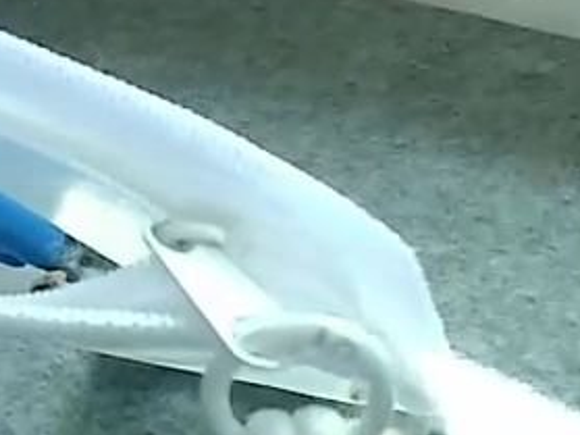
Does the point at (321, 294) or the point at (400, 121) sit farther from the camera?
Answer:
the point at (400, 121)
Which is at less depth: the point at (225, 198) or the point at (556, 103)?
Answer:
the point at (225, 198)
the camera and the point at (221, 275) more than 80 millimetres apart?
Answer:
yes
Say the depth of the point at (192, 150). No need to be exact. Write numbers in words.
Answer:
one hundred fifteen millimetres
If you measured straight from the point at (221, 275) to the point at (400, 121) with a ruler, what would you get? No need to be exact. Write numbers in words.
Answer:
three hundred thirty-three millimetres
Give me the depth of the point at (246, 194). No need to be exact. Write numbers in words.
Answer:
one hundred sixteen millimetres
